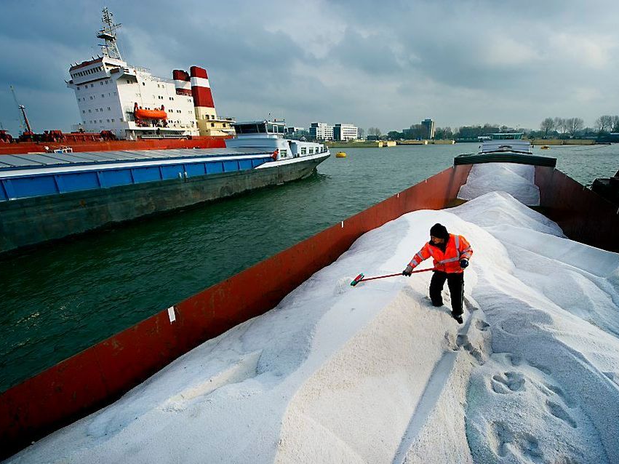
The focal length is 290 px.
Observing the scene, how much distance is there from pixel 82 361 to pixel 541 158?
19539 mm

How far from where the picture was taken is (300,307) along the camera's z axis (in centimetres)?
544

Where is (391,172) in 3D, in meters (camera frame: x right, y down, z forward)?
(8.93, -6.39, 30.63)

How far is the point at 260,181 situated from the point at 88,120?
19097mm

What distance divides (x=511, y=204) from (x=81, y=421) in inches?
516

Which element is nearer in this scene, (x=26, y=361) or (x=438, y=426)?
(x=438, y=426)

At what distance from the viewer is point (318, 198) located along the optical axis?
1897 centimetres

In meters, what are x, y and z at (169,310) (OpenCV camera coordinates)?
(-2.08, 1.17, 4.37)

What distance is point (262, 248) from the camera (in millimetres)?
10750

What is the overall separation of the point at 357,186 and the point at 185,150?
13.1 metres

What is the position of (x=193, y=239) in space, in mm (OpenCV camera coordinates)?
(-4593, 302, 11678)

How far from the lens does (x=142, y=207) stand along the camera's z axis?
47.0ft

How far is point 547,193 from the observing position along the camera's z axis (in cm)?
1283

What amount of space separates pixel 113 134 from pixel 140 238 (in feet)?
60.8

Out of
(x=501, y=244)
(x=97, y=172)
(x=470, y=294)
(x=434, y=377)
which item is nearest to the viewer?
(x=434, y=377)

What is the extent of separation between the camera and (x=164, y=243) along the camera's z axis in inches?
447

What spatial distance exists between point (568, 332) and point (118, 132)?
102 feet

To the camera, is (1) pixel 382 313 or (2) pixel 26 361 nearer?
(1) pixel 382 313

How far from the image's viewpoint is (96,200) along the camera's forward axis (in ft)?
41.6

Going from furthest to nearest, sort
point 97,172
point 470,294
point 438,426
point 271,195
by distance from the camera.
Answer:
point 271,195, point 97,172, point 470,294, point 438,426

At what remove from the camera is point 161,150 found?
2049 cm

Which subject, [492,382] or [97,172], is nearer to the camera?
[492,382]

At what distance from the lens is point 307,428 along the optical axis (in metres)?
2.67
